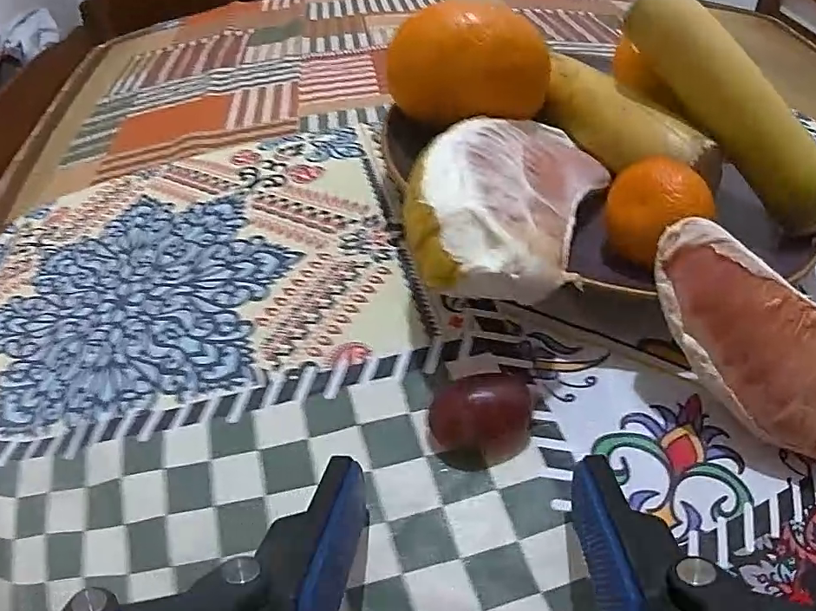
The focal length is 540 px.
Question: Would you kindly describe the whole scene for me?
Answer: A brightly patterned cloth covers a surface, with blue floral designs, stripes and a green and white check. Towards the upper right is a dark dish with orange citrus fruits, long yellow fruits that look like bananas and a partly peeled citrus piece, with another pink segment at the right edge. A small dark red, oval fruit sits on the cloth near the two gripper fingers.

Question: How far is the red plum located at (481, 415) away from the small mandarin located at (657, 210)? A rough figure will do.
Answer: 8 cm

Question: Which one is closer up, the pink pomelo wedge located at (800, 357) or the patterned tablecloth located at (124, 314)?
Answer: the pink pomelo wedge

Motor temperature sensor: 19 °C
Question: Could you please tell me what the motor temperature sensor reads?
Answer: 19 °C

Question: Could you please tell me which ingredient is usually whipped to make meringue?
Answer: Egg whites, usually with sugar

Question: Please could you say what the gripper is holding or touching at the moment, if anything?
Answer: The gripper doesn't appear to be holding anything, as its fingers are open and empty.

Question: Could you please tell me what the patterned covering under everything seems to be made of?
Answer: It looks like printed fabric, or possibly a smooth plastic-coated cloth.

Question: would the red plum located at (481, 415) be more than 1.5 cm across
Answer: yes

